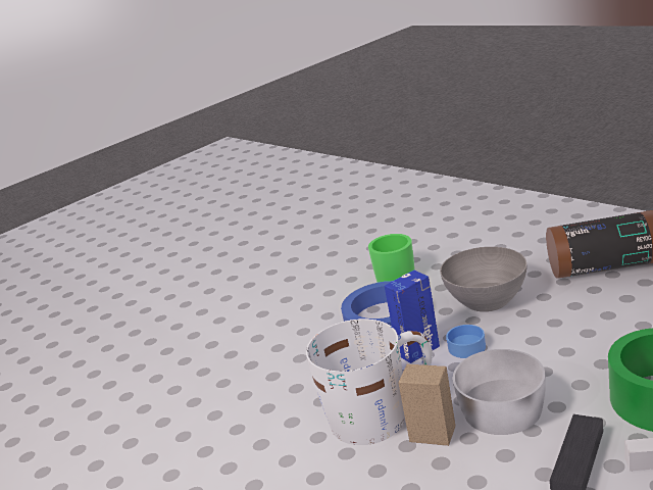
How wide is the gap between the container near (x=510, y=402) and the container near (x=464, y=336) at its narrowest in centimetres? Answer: 5.5
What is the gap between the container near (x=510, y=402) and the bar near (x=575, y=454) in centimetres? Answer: 3.0
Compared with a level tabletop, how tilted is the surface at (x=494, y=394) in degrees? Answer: 0
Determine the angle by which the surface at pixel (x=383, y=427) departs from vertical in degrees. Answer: 6
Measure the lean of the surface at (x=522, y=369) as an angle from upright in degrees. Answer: 7
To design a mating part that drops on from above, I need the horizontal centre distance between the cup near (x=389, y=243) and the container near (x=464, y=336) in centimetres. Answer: 18.9
